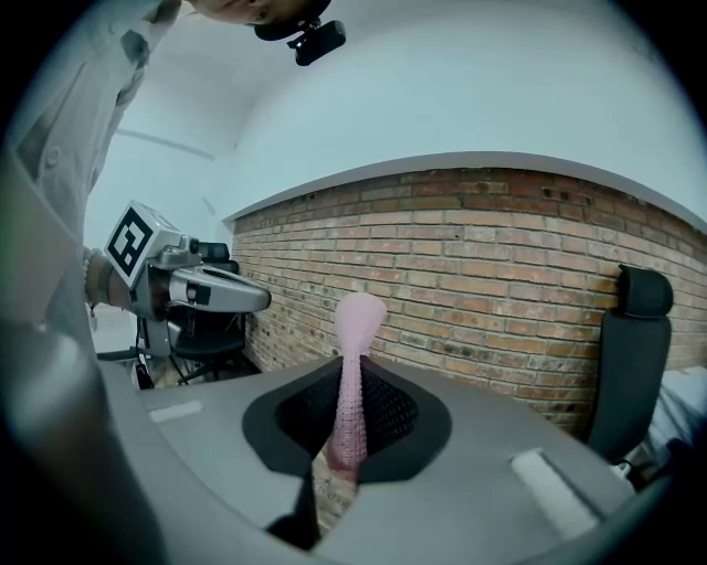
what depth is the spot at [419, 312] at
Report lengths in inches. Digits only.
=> 23.4
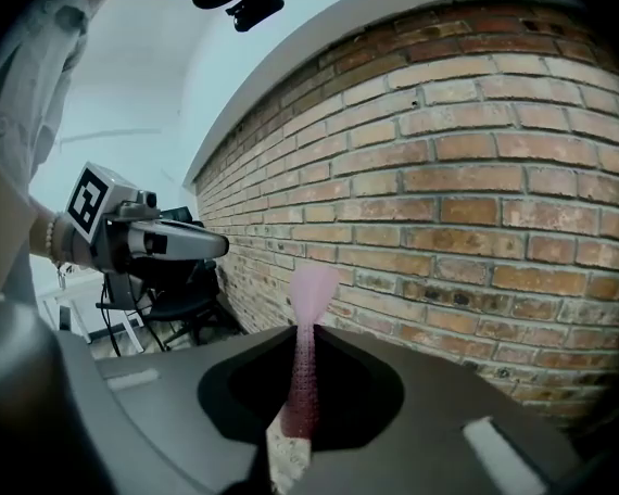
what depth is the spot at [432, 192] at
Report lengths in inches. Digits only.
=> 10.5
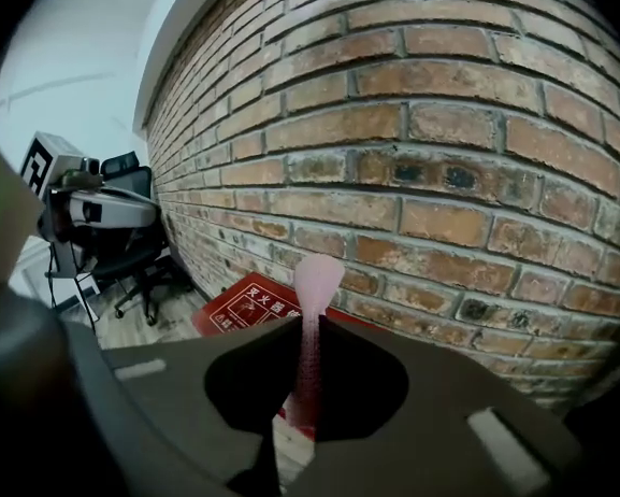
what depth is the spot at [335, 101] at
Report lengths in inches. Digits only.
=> 6.9
